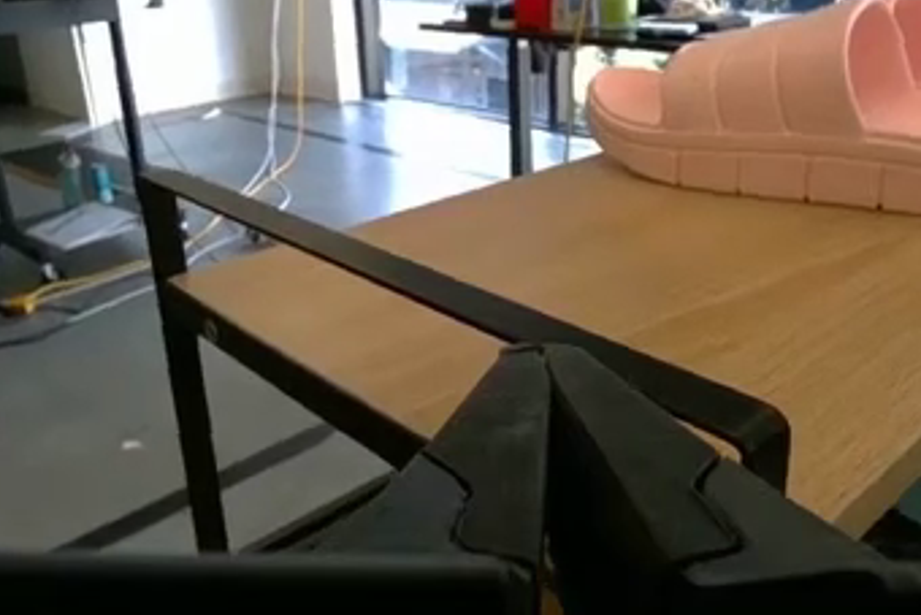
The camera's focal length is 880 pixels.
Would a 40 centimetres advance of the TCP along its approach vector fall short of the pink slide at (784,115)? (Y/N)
N.

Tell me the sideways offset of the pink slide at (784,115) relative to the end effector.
Right: 9.7 centimetres.

